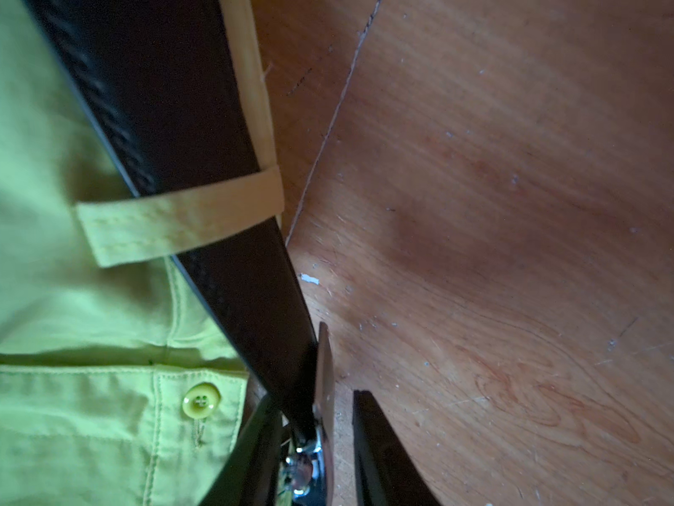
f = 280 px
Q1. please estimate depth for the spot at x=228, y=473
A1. 62 mm

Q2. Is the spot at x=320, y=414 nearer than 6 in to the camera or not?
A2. Yes

